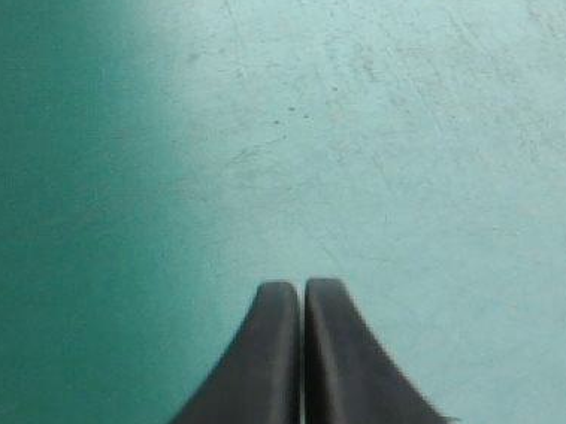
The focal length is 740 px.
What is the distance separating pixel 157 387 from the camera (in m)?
0.31

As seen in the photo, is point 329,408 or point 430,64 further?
point 430,64

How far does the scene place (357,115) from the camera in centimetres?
40.9

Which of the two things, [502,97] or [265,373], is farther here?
[502,97]

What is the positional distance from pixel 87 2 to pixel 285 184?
0.693ft

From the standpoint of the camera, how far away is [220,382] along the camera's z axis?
0.09 metres

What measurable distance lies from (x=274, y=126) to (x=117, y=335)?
0.471 ft

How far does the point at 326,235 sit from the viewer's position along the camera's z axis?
0.36 meters

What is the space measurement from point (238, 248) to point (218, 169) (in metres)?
0.05

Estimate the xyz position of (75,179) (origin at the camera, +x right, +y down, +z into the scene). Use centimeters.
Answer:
(-10.7, -1.7, 38.3)

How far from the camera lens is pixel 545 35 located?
45.3 cm

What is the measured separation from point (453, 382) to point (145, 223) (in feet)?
0.53

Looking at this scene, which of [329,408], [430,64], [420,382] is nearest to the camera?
[329,408]

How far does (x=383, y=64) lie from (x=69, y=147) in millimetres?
187

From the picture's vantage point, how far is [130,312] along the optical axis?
1.090ft

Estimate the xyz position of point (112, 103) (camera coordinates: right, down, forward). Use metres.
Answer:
(-0.097, -0.062, 0.419)

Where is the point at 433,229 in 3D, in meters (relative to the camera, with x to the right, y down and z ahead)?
(0.073, 0.008, 0.358)

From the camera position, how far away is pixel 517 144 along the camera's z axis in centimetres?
39.3

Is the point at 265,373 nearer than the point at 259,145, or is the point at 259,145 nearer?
the point at 265,373

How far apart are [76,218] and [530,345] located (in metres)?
0.22

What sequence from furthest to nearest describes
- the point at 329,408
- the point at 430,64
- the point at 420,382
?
the point at 430,64, the point at 420,382, the point at 329,408

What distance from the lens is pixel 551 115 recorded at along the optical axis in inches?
16.00

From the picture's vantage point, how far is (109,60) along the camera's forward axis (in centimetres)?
44.5
